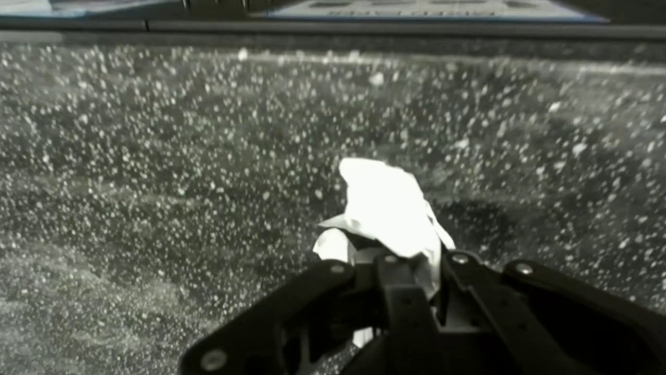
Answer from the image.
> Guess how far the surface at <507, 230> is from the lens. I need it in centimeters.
About 16.6 centimeters
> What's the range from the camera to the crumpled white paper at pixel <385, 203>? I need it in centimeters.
About 15.3 centimeters
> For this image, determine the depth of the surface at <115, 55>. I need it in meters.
About 0.168 meters
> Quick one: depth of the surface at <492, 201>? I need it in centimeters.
About 16.1 centimeters
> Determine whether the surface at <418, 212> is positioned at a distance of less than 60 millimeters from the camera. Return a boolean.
False
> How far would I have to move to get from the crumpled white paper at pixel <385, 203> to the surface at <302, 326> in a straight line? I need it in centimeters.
About 6.7 centimeters
